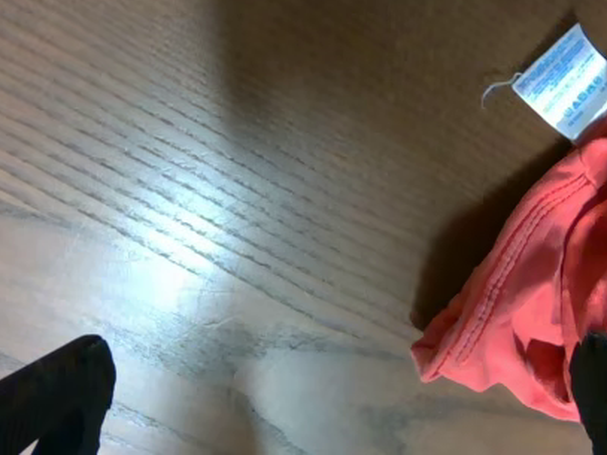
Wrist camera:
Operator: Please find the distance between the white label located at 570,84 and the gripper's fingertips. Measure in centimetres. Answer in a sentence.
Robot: Measured at the fingertips, my distance to the white label located at 570,84 is 15 centimetres.
